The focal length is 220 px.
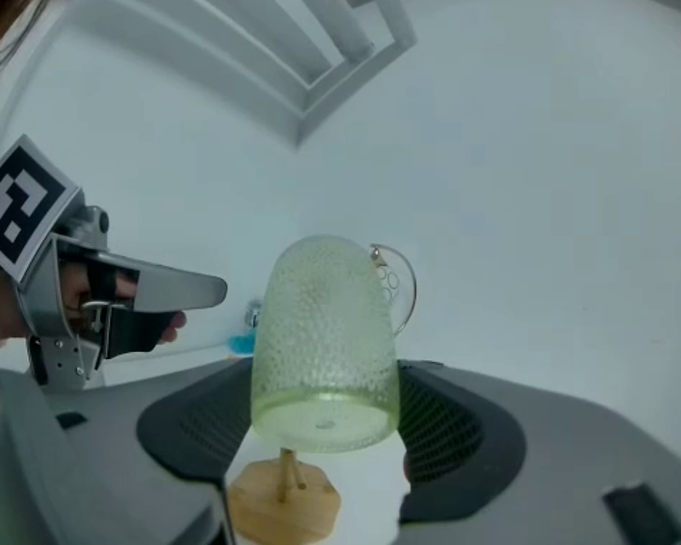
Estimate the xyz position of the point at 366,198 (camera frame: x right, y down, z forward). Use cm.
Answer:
(8.8, -23.9, 66.7)

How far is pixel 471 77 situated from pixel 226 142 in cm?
83.4

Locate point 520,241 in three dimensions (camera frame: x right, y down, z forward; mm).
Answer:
(455, -69, 459)

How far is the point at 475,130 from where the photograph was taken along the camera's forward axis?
495 mm

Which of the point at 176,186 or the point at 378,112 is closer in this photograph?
the point at 176,186

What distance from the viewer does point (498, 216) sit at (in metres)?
0.484

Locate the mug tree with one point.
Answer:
[282, 505]

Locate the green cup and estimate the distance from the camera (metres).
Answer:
(325,322), 0.081 metres

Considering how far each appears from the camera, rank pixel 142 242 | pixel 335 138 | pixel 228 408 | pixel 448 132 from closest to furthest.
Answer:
1. pixel 228 408
2. pixel 142 242
3. pixel 448 132
4. pixel 335 138

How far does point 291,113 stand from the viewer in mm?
771

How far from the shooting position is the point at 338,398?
69 millimetres

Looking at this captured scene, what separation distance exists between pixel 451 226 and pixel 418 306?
0.236 metres

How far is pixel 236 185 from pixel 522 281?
2.895 feet

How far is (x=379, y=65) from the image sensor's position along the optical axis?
0.630 m

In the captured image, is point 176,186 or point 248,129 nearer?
point 176,186

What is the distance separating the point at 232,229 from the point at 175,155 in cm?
29.2

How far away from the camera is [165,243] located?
1.558 feet

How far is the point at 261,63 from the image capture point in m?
0.585

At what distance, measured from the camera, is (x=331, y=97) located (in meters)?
0.743
